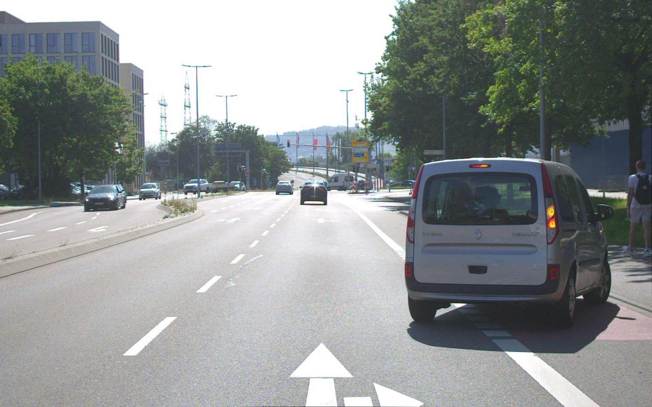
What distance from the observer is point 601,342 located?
11307 mm

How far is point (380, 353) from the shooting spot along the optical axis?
10431 mm

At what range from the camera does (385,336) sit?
1168cm

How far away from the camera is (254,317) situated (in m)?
13.1

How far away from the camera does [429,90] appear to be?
223 feet

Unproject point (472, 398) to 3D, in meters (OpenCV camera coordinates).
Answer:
(1.06, 1.41, 8.32)

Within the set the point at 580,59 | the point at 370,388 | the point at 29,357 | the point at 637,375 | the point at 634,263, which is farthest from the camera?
the point at 580,59

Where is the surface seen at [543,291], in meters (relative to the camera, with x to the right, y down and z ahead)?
(2.19, 0.91, 11.63)

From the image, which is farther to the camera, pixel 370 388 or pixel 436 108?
pixel 436 108

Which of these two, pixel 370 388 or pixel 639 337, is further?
pixel 639 337

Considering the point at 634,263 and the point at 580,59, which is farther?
the point at 580,59

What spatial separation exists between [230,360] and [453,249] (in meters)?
2.99

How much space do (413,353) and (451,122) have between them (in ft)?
196

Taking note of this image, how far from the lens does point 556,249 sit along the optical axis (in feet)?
38.1

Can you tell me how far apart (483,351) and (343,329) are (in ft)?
6.32

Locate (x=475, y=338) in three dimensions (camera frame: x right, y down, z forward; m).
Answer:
(1.50, 1.37, 11.47)

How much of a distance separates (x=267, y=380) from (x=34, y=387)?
1.75 m

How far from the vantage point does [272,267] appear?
20835mm

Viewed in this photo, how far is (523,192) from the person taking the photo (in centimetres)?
1181

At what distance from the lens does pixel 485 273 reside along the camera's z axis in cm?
1186

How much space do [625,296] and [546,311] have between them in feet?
13.2

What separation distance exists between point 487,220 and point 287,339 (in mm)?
2394

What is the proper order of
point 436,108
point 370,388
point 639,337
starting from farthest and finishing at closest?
point 436,108, point 639,337, point 370,388
